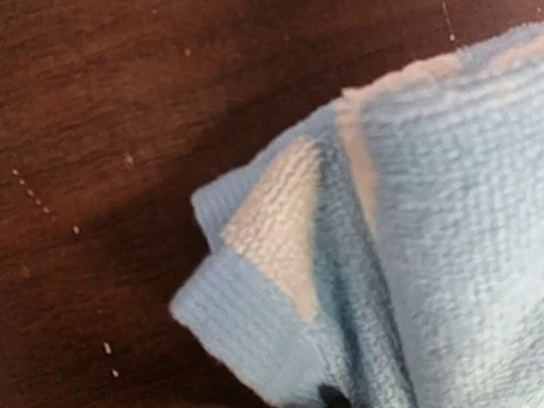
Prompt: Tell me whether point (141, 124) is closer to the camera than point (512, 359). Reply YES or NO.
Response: NO

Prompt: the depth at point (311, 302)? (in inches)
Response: About 2.6 inches

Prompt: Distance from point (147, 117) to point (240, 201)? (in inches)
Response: About 1.1 inches

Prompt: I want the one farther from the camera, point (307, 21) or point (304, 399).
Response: Point (307, 21)

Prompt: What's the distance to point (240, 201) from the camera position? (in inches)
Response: About 2.9 inches

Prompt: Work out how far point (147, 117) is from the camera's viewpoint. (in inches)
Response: About 3.3 inches

